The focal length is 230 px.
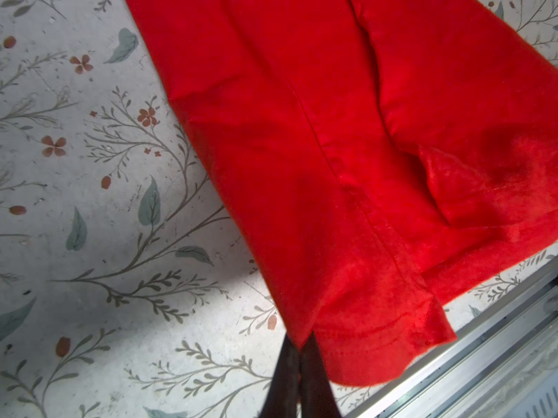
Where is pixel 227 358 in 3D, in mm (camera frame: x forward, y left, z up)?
(177, 37, -104)

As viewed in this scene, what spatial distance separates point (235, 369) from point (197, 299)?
5.8 cm

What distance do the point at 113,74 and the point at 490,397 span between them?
418 mm

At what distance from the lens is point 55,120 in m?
0.17

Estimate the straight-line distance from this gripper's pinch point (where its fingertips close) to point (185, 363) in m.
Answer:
0.12

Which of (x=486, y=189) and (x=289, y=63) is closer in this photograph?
(x=486, y=189)

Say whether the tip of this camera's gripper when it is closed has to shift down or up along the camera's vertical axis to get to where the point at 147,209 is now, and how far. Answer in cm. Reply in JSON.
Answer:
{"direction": "up", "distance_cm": 5.0}

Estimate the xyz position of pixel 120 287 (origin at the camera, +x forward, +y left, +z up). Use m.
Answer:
(0.167, 0.105, -0.050)

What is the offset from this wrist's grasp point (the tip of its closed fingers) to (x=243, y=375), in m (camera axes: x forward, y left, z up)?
(0.084, 0.033, -0.066)

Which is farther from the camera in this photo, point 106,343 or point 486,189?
point 106,343

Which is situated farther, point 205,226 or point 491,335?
point 491,335

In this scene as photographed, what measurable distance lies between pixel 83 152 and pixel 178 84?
0.07 meters

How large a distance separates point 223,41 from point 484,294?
319mm

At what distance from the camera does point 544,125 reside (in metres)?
0.14

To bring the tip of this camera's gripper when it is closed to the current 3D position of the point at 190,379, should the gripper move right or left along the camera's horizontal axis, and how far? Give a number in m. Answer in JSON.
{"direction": "left", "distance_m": 0.069}

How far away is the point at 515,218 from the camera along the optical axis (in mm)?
131

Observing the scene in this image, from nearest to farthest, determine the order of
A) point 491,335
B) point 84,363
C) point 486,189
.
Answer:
point 486,189 < point 84,363 < point 491,335

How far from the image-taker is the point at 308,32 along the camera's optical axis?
18.5 centimetres

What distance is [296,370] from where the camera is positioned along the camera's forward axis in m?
0.07

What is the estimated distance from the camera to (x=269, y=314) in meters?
0.18

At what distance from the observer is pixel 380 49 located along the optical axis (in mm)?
184

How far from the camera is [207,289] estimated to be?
176mm

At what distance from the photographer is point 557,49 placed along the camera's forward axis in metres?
0.25

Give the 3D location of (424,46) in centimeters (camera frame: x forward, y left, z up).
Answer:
(17.9, -11.7, 12.2)

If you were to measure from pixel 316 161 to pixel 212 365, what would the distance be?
0.16m

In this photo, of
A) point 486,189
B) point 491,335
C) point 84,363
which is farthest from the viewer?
point 491,335

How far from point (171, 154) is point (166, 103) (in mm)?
34
